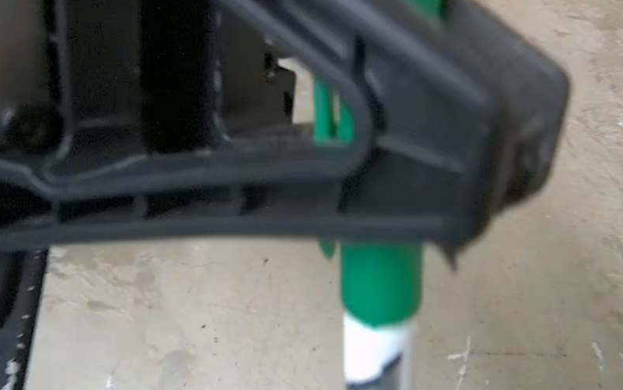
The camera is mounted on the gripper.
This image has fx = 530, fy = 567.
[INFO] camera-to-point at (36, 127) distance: 8 centimeters.
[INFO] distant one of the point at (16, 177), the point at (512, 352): The point at (512, 352).
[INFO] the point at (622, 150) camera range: 32 centimeters.
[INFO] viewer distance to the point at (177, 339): 28 centimeters.
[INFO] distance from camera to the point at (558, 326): 26 centimeters.
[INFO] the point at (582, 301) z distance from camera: 27 centimeters.
